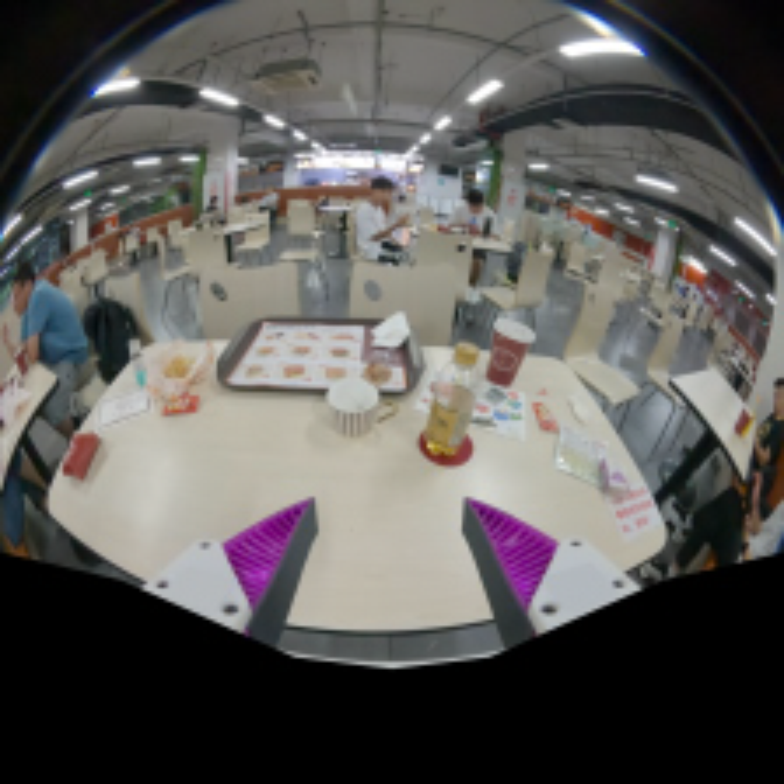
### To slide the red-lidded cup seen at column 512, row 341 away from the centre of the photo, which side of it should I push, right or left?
left

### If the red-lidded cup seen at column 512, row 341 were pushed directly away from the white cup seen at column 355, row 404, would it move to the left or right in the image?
right

